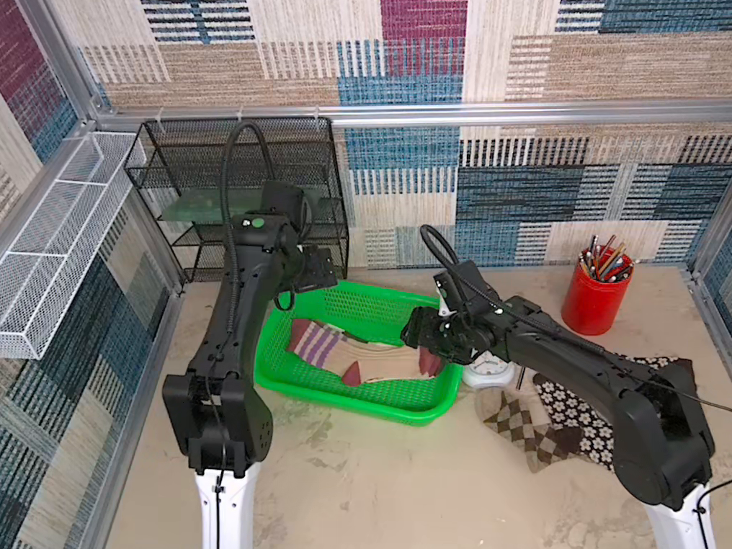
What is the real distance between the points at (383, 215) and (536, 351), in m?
0.60
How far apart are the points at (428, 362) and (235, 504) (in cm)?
44.8
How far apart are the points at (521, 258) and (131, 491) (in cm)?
90.9
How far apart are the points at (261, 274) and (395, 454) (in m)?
0.45
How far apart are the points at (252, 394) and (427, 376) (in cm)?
46.3
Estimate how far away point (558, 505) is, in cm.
89.9
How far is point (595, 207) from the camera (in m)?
1.16
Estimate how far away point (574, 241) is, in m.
1.23
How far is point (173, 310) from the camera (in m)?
1.23
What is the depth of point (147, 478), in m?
0.94
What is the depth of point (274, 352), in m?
1.03
